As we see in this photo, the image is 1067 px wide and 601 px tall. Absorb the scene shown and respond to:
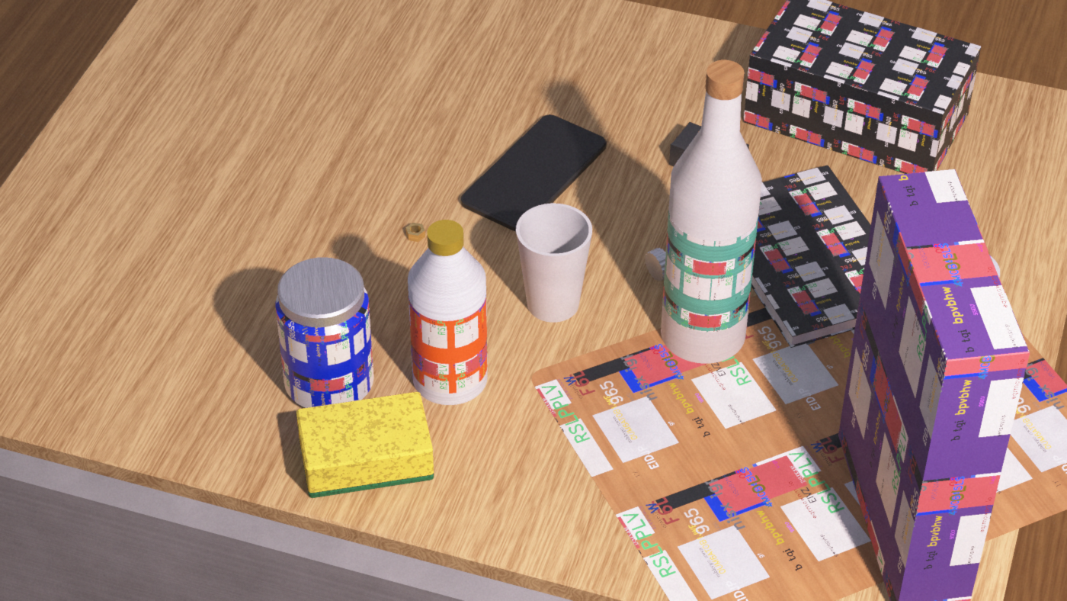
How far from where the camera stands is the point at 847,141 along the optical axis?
2138 millimetres

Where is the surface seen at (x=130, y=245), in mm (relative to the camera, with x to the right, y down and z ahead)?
(-375, -51, 2059)

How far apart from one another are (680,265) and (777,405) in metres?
0.153

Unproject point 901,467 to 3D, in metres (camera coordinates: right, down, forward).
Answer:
(0.282, 0.128, 1.699)

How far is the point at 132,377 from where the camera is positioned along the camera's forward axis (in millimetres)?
1942

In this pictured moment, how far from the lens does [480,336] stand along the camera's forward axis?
1882mm

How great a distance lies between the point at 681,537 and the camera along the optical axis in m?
1.819

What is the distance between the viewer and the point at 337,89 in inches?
87.29

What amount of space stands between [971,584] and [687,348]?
13.54 inches

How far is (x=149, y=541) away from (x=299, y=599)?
3.92 inches

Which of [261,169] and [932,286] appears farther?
[261,169]

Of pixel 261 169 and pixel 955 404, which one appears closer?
pixel 955 404

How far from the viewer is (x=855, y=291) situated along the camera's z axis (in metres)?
1.998

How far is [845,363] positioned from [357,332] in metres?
0.436

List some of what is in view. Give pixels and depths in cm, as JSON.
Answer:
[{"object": "cup", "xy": [553, 258], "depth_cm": 192.1}, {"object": "phone", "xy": [533, 171], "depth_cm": 212.1}]

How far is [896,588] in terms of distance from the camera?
1749 mm

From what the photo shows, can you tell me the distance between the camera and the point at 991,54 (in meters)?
3.521

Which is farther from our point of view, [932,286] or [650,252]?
[650,252]
